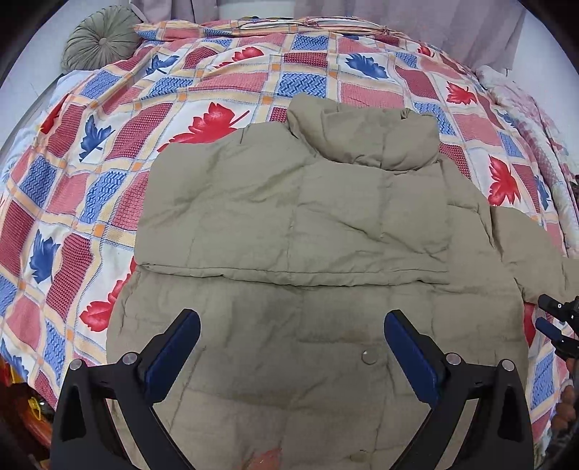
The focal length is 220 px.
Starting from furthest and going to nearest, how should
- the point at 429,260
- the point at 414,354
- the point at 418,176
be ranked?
1. the point at 418,176
2. the point at 429,260
3. the point at 414,354

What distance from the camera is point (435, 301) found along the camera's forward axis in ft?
0.687

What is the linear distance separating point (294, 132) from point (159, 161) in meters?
0.193

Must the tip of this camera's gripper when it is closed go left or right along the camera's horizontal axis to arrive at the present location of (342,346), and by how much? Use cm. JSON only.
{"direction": "right", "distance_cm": 4.7}

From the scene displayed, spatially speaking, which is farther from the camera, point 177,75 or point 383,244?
point 177,75

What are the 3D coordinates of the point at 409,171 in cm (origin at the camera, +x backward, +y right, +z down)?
(-27.2, 16.7, -10.7)

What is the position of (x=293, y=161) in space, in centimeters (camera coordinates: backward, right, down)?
(-25.8, 0.2, -10.4)

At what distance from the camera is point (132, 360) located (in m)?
0.060

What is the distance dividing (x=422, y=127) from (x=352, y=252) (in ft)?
0.740

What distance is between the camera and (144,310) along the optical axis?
0.625 ft

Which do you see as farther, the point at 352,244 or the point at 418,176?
the point at 418,176

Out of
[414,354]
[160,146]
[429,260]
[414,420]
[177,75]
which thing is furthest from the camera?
[177,75]

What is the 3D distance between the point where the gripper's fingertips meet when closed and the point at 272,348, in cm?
7.7

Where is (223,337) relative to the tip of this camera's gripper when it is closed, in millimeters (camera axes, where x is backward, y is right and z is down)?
(-54, -62, 47)

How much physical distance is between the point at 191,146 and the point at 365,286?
0.269m

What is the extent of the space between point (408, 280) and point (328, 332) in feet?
0.351

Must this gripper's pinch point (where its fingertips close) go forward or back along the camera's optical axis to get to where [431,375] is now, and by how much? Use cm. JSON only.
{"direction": "back", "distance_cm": 7.3}

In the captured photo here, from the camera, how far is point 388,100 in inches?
14.29

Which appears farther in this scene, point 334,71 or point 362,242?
point 334,71

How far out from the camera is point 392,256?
23.0 cm

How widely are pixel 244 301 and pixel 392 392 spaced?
169 mm

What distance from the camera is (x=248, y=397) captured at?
0.160 m

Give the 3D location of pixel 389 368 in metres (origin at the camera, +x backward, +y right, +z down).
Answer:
(-0.178, 0.095, 0.117)

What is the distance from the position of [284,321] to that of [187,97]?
44.2 cm

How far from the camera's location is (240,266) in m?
0.212

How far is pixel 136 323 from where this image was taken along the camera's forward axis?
0.182 metres

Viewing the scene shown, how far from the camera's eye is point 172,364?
0.073 metres
